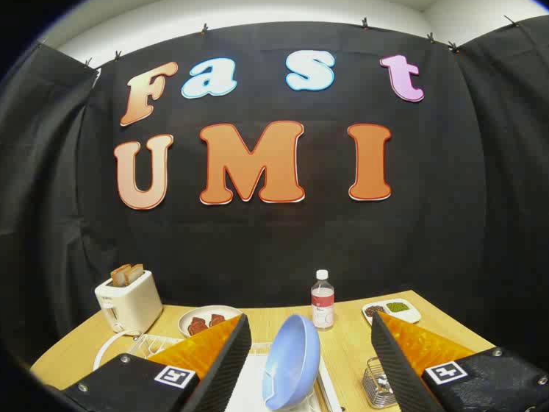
Question: From the camera, how far is the surface at column 380, row 293?
a. 30.3 inches
b. 135.7 inches
c. 64.2 inches
Answer: a

Question: Give me the depth of the surface at column 406, row 187.
a. 29.8 inches
b. 11.3 inches
c. 18.3 inches
d. 7.0 inches
Answer: a

Question: I'd like to know the distance between the surface at column 461, row 167 and the surface at column 406, row 187.
a. 10.3 inches
b. 5.7 inches
c. 18.7 inches
Answer: a

Question: Camera distance of the surface at column 461, row 167?
a. 16.4 inches
b. 27.5 inches
Answer: b

Question: Report the depth value at the surface at column 277, row 52.
a. 67.9 inches
b. 44.7 inches
c. 29.4 inches
Answer: c

Question: Is the surface at column 361, row 328 or the surface at column 303, row 385 the nearer one?
a. the surface at column 303, row 385
b. the surface at column 361, row 328
Answer: a

